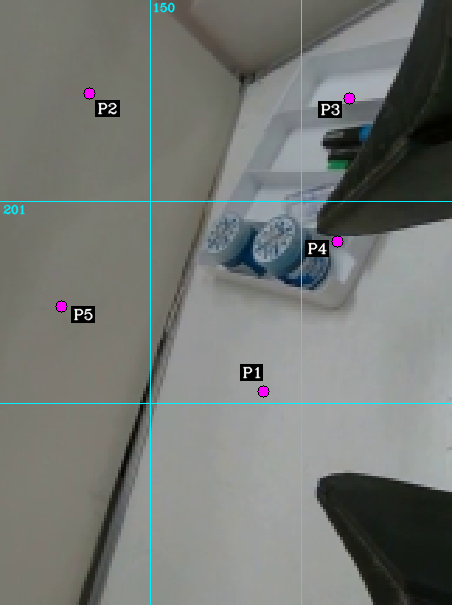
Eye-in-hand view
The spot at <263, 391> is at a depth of 61.3 cm.
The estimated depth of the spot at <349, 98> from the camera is 76.8 cm.
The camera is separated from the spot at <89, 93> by 82.5 cm.
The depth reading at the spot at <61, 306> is 72.4 cm.
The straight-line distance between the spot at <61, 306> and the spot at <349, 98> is 48.8 cm.
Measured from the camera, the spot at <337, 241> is 63.5 cm away.
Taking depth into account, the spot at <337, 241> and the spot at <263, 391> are 19.6 cm apart.
